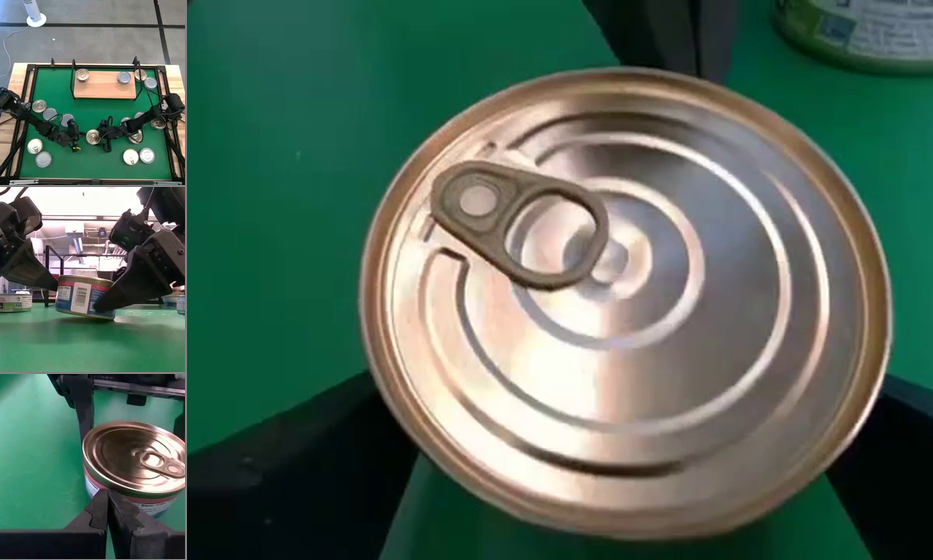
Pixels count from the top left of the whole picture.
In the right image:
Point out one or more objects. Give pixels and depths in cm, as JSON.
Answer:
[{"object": "can", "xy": [624, 312], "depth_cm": 8.7}]

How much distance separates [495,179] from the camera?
0.092 meters

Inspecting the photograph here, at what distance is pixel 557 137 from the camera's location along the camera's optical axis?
97mm

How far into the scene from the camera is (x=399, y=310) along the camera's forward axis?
8.5 cm

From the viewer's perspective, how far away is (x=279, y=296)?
0.156 metres

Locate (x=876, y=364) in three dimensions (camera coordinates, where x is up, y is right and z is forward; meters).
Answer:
(-0.013, 0.050, 0.078)

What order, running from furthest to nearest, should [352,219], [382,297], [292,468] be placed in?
1. [352,219]
2. [382,297]
3. [292,468]

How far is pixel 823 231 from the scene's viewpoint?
87 millimetres

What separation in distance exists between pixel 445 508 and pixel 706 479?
68 mm

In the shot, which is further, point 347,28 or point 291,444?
point 347,28

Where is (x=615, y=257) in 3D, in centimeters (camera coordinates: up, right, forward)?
(0.4, 1.0, 9.0)

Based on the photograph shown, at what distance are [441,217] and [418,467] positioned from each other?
6.6 centimetres

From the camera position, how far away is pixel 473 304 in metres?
0.087

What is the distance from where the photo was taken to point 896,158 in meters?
0.170

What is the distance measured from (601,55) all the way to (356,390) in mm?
184

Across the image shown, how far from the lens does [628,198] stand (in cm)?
9.4

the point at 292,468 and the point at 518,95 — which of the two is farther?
the point at 518,95

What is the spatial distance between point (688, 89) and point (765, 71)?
0.440ft
